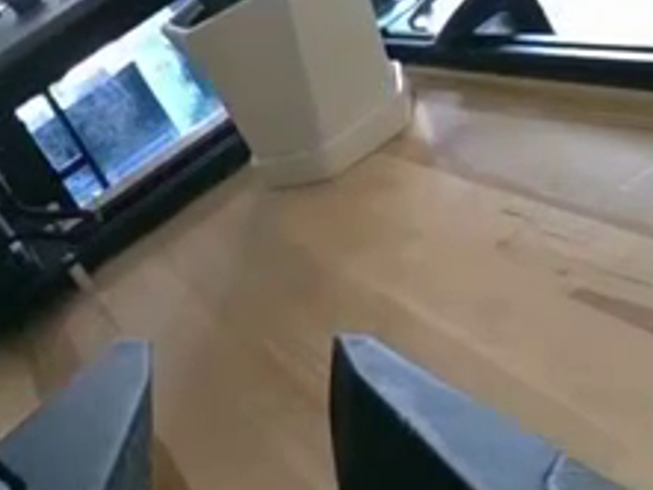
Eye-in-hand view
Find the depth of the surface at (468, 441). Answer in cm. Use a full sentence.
From the viewpoint of this photo, the surface at (468, 441) is 8 cm away.
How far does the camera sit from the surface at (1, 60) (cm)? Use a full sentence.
The depth of the surface at (1, 60) is 111 cm.
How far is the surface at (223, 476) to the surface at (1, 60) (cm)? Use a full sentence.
The distance of the surface at (223, 476) from the surface at (1, 60) is about 82 cm.
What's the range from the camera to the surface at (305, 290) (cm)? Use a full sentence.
The estimated depth of the surface at (305, 290) from the camera is 55 cm.
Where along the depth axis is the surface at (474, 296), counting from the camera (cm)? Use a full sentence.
Along the camera's viewing axis, the surface at (474, 296) is 47 cm out.
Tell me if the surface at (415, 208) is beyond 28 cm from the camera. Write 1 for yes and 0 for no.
1
